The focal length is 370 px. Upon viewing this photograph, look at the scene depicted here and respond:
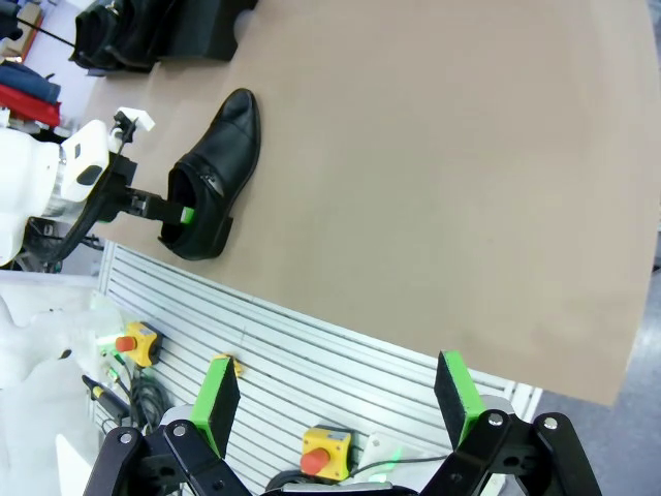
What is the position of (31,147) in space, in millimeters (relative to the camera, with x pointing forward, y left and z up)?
(286, 308, 109)

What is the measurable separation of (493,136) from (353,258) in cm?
23.5

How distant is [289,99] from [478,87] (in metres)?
0.28

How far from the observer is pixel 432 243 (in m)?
0.44

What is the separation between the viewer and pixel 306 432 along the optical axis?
0.58 metres

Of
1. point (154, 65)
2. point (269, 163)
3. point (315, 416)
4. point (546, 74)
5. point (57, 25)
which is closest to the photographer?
point (546, 74)

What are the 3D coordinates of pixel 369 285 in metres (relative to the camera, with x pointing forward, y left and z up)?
(0.469, -0.047, -0.040)

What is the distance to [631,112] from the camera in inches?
13.60

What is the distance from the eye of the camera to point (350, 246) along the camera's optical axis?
0.48m

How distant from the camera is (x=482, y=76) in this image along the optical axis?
42.7 cm

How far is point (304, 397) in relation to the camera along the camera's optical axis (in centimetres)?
64.1

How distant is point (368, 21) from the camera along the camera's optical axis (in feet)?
1.63

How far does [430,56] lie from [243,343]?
59.3cm

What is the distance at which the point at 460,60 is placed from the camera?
440 millimetres

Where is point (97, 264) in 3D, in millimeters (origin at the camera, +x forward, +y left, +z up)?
(2157, 1551, -69)

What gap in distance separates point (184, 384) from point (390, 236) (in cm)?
58.8

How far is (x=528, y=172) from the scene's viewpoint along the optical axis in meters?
0.40

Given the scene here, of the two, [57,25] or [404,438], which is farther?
[57,25]

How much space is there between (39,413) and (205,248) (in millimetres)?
2016

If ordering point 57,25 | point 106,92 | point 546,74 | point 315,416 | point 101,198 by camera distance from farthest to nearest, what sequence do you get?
point 57,25
point 106,92
point 315,416
point 546,74
point 101,198

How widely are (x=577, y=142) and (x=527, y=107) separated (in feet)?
0.25

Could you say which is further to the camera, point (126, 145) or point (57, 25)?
point (57, 25)

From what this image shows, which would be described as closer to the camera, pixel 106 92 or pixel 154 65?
pixel 154 65
